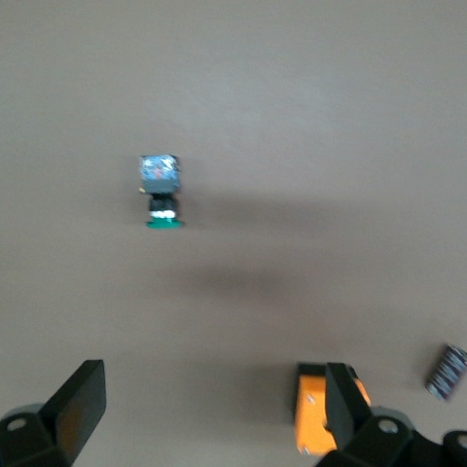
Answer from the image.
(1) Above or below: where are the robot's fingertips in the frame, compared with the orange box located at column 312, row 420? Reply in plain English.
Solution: The robot's fingertips appear above the orange box located at column 312, row 420 in the frame.
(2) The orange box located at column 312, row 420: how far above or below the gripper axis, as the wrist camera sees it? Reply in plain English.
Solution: The orange box located at column 312, row 420 is 17.9 cm down.
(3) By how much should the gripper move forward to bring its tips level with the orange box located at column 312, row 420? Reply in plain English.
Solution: The orange box located at column 312, row 420 is 23.9 cm ahead.
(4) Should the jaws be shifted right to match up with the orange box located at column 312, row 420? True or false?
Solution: True
